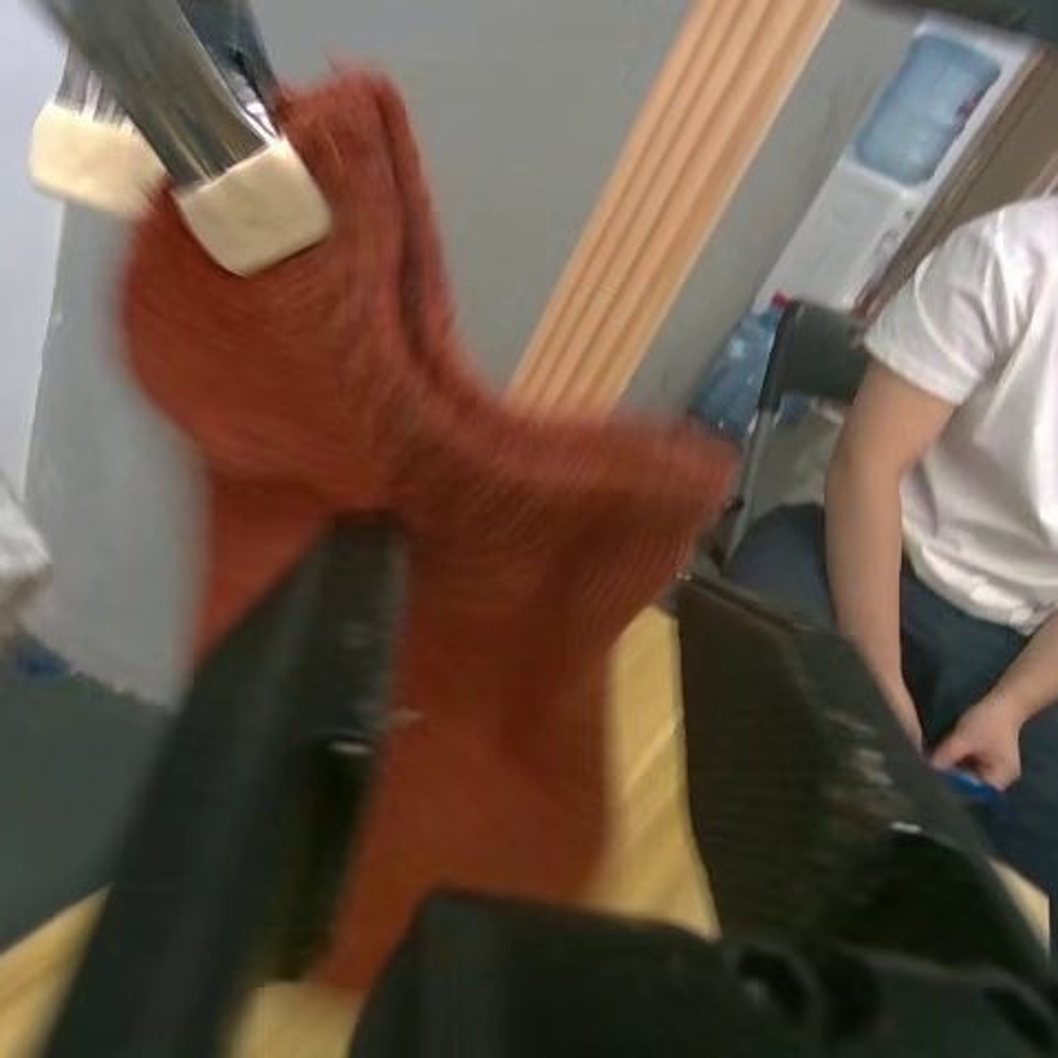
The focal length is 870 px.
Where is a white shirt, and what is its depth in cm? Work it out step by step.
Location: (1032, 320)
Endpoints: (1019, 206), (1033, 629)
Apparent size = √((1033 - 1019)² + (629 - 206)²) = 423 px
True size ≈ 43.3 cm
Depth = focal length × true size / apparent size = 870 × 43.3 / 423 = 89.1 cm
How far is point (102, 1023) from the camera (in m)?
0.044
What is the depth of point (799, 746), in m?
0.071
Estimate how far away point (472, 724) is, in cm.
11.5
